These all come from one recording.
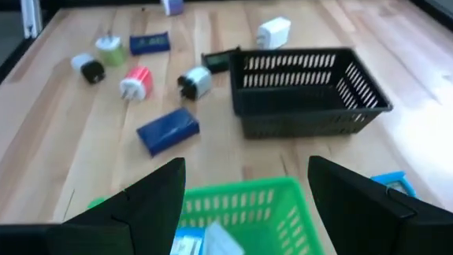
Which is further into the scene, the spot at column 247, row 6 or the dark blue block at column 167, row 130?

spot at column 247, row 6

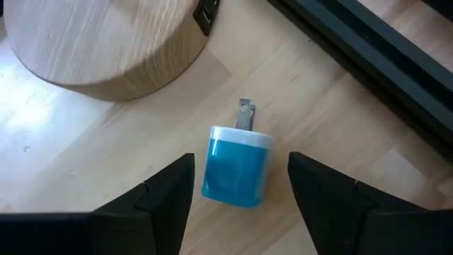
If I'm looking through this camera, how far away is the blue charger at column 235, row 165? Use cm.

10.8

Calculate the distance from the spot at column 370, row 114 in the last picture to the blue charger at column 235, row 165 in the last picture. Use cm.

8.0

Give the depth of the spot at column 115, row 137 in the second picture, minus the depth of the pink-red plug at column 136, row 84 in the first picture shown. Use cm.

-16.1

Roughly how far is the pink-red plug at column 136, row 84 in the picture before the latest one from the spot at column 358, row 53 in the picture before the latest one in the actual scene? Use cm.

34.2

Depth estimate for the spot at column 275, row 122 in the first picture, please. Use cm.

25.4

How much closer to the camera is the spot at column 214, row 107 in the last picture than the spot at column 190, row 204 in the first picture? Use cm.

4.9

